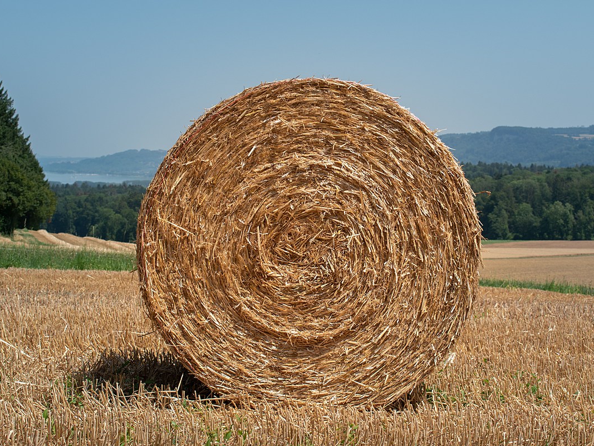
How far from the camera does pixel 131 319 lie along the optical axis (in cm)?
743

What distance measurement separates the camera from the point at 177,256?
4.44 meters

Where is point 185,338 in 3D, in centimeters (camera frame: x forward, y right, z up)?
(447, -78, -81)

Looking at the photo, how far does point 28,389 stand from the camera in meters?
4.67

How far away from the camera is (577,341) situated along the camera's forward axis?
271 inches

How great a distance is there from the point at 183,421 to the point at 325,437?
0.88 meters

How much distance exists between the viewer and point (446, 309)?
183 inches

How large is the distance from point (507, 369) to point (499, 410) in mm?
1483

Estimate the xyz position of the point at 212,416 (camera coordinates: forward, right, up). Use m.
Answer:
(4.08, -0.54, -1.23)

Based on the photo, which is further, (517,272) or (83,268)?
(517,272)

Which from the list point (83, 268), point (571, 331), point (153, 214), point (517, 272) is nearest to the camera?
point (153, 214)

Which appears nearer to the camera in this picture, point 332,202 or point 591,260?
point 332,202

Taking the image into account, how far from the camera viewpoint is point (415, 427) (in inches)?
151

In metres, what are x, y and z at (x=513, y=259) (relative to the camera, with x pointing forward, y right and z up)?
(32.66, 11.14, -1.88)

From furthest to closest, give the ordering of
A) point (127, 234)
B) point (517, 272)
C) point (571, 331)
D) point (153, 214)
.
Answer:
point (127, 234) > point (517, 272) > point (571, 331) > point (153, 214)

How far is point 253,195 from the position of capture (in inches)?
180

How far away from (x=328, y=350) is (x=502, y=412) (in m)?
1.25

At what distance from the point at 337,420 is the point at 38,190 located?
48539mm

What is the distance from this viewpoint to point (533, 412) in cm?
420

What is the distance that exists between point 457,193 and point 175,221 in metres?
2.02

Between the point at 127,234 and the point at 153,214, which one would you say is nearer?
the point at 153,214

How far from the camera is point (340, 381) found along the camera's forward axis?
4600mm

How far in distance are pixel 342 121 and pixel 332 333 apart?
1518mm
